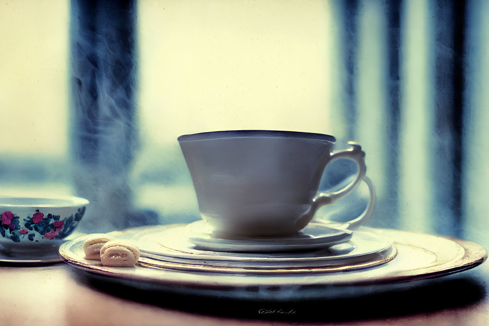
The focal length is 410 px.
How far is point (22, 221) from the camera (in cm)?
33.9
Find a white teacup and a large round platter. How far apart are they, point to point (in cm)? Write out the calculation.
White teacup: pixel (264, 179), depth ~ 28.7 cm
Large round platter: pixel (396, 269), depth ~ 22.1 cm
Difference in the image plane ~ 8.2 cm
Depth difference = 28.7 - 22.1 = 6.6 cm
Straight-line distance = sqrt(difference in the image plane**2 + depth difference**2) = sqrt(8.2**2 + 6.6**2) = 10.5 cm
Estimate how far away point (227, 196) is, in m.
0.29
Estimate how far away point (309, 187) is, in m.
0.31
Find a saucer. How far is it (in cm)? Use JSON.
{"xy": [256, 262], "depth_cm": 21.4}
